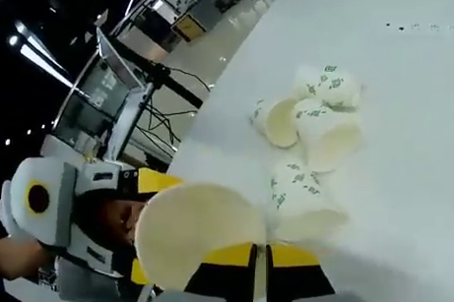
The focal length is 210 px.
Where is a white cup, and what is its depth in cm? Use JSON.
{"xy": [331, 136], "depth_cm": 23.3}
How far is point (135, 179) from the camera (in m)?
0.144
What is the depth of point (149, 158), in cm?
195.2
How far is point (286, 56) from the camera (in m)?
0.465
